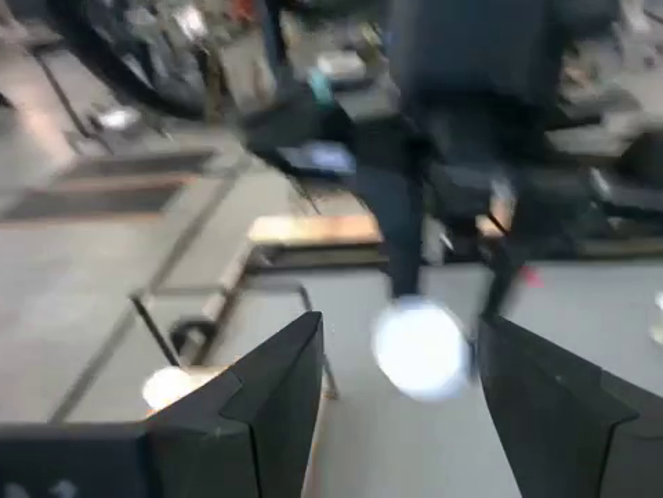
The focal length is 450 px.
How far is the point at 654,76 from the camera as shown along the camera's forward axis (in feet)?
9.80

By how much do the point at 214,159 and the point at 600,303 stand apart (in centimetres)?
311.2

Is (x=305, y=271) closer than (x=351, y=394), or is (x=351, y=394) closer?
(x=351, y=394)

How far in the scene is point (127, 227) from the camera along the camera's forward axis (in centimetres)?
277.8

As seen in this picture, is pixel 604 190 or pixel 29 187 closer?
pixel 604 190

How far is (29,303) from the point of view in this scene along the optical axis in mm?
2329

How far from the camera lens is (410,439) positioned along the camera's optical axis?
1.590ft

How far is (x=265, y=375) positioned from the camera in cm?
7.3

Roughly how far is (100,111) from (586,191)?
4.56 m

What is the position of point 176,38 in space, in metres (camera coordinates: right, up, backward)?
(-1.261, 1.717, -3.735)

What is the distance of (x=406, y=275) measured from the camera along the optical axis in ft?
0.58

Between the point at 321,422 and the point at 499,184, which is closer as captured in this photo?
the point at 499,184

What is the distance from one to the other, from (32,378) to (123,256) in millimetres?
804

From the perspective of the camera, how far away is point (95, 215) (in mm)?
2991

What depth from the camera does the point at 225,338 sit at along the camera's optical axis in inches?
26.34

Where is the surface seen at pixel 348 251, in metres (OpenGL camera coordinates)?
(0.031, -0.004, -0.771)

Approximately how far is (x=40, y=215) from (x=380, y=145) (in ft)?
11.76

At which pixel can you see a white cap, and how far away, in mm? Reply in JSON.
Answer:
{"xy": [419, 345], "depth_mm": 129}
